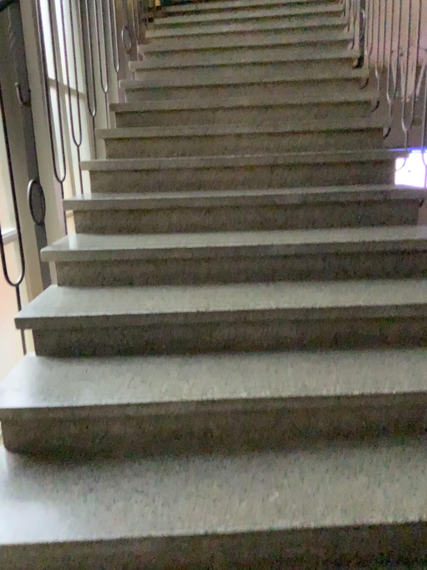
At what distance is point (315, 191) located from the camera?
2.12 metres

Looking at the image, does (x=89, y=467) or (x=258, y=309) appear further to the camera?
(x=258, y=309)

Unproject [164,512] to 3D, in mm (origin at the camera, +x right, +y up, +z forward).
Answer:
(-113, -550, 1105)

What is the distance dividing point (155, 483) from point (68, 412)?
1.04ft

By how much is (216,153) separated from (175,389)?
58.2 inches

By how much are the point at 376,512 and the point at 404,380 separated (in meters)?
0.43

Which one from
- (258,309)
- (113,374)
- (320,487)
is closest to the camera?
(320,487)

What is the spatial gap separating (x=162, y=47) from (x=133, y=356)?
295 centimetres

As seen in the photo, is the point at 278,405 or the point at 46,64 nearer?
the point at 278,405

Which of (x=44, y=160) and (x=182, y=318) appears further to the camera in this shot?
(x=44, y=160)

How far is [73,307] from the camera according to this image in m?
1.66

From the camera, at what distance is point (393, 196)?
6.85 ft

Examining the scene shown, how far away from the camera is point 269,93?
304 centimetres

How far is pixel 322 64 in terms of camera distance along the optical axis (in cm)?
327

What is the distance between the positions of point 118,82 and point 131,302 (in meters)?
2.10

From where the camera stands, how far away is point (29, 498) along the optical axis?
3.88ft

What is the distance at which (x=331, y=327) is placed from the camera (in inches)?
62.5

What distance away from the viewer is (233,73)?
3.29m

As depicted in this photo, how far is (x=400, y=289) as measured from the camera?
175 centimetres

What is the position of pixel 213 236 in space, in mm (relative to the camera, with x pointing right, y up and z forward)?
(4, 180, 1976)

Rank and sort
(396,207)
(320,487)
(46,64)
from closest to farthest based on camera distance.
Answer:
(320,487) < (396,207) < (46,64)

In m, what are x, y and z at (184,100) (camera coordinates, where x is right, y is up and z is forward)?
(-0.18, 1.16, 3.05)

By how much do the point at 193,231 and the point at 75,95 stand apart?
102 cm
